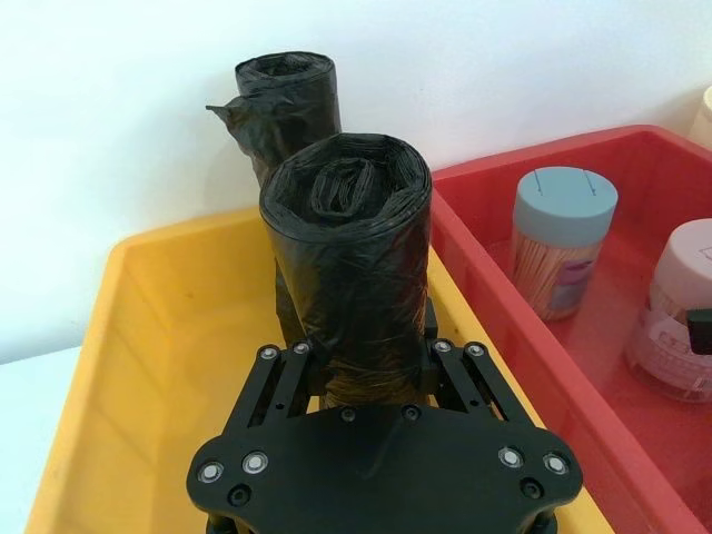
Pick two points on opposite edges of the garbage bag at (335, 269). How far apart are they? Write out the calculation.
True size ≈ 3.9 cm
Edge pixels: (282, 269), (425, 269)
Size in pixels = 425 − 282 = 143 px
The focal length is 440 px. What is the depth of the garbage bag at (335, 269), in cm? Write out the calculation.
Distance = focal length × true size / size in pixels = 440 × 3.9 / 143 = 12.0 cm
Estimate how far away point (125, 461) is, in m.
0.203
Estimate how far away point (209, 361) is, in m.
0.283
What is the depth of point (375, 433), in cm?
10.7
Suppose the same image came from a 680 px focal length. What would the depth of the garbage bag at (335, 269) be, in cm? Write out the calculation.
Distance = focal length × true size / size in pixels = 680 × 3.9 / 143 = 18.5 cm
